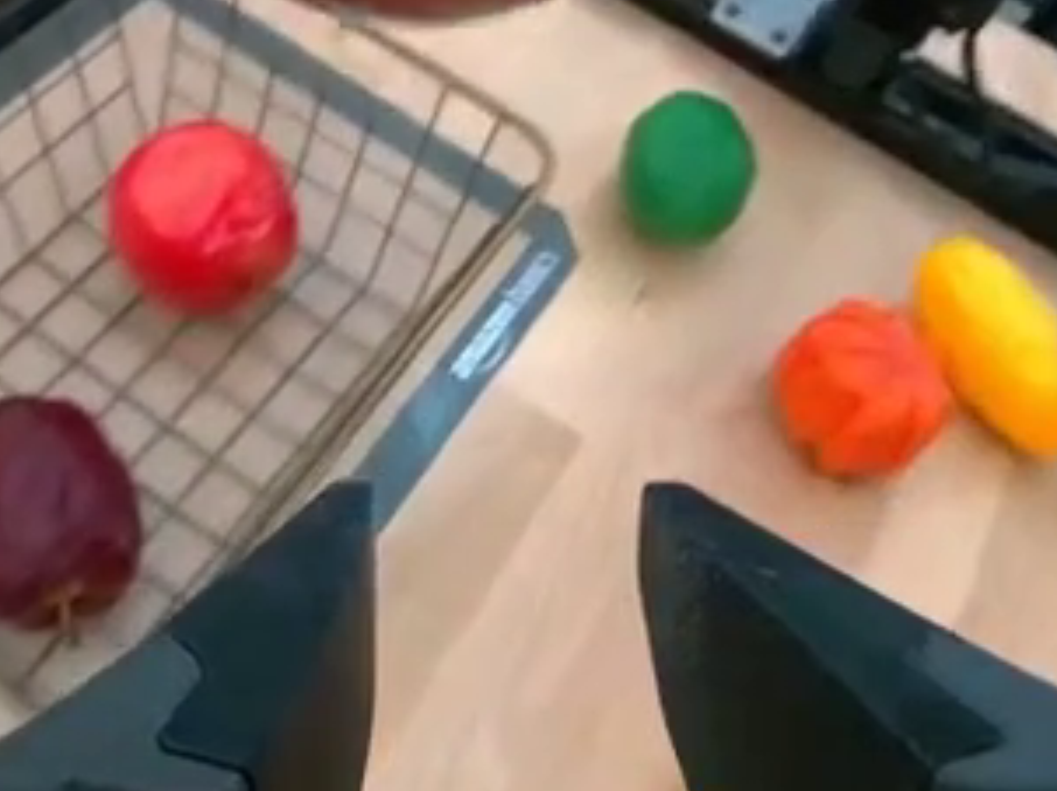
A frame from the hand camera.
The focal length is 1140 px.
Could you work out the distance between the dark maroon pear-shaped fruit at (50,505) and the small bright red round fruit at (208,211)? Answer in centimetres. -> 13.8
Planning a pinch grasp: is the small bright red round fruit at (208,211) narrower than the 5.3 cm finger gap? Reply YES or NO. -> NO
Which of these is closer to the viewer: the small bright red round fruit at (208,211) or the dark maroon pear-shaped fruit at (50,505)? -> dark maroon pear-shaped fruit
